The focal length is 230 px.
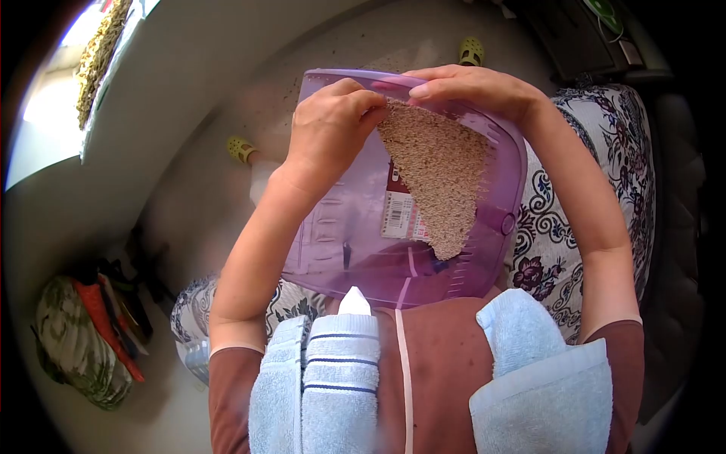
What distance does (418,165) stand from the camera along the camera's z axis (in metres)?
0.26

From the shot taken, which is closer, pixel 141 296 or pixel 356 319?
pixel 356 319

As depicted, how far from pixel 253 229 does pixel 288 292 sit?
38.2 cm

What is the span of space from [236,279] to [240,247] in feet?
0.11

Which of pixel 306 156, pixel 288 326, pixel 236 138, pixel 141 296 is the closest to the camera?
pixel 306 156

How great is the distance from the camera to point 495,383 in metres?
0.11

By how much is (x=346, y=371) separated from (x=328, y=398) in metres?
0.02

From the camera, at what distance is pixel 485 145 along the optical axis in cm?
22.2

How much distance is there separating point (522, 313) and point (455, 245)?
17.3cm

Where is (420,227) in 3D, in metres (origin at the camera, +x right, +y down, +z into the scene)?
(0.083, -0.016, 0.299)

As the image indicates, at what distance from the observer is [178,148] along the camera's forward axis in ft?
2.85

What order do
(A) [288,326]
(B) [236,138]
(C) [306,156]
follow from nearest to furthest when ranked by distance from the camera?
1. (C) [306,156]
2. (A) [288,326]
3. (B) [236,138]

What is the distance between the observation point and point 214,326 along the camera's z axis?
226 mm

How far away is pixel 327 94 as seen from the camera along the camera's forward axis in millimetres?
166

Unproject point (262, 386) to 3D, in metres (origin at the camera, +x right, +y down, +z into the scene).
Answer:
(-0.085, 0.132, 0.166)

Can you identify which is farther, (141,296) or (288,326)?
(141,296)

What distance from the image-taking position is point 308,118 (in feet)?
0.56

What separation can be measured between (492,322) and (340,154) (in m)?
0.19

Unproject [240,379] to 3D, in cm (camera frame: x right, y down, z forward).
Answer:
(-11.7, 14.0, 18.1)

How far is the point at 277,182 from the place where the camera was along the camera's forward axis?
0.20 meters

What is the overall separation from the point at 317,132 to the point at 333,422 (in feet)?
0.70

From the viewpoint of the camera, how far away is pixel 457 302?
0.20 metres
